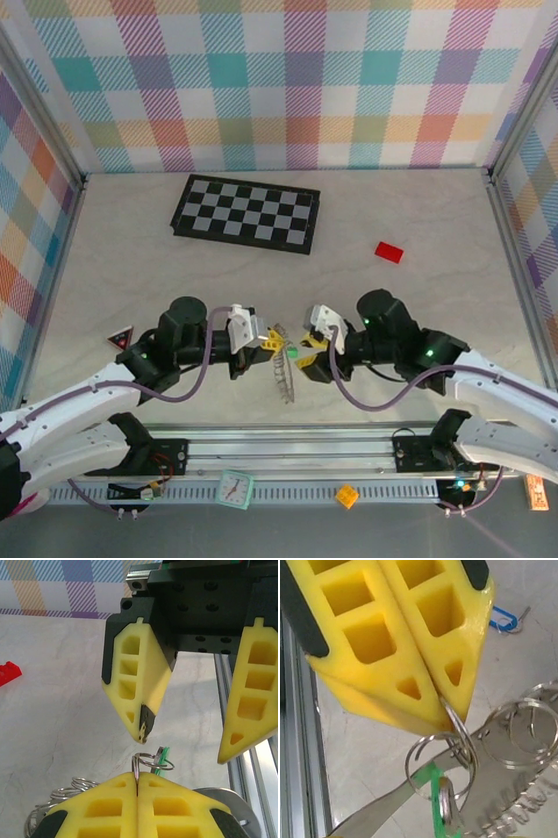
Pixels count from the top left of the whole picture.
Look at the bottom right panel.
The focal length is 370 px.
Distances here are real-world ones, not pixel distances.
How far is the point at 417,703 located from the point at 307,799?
0.241m

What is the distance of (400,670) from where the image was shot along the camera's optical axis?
9.0 centimetres

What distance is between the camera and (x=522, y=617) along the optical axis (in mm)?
377

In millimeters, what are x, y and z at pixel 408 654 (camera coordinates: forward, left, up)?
(90, 3, 11)

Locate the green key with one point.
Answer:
(440, 821)

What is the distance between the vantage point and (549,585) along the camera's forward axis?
399 mm

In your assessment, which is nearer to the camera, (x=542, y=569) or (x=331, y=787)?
(x=331, y=787)

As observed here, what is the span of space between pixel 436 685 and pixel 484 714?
0.230 m

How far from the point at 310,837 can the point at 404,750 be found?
100 millimetres

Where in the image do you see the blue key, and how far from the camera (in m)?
(503,618), 0.378 m

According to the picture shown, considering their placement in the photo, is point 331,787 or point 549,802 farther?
point 331,787

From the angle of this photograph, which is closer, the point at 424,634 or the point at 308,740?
the point at 424,634

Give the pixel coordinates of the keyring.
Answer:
(536,726)

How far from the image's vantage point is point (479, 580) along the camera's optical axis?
93 millimetres

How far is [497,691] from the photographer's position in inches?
12.90

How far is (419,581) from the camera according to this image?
97 millimetres

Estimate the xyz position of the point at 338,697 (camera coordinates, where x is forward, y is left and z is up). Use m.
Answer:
(0.097, 0.021, 0.000)

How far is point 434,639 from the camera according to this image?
0.091 m

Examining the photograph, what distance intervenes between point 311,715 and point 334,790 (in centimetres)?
8.5

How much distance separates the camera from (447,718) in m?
0.093
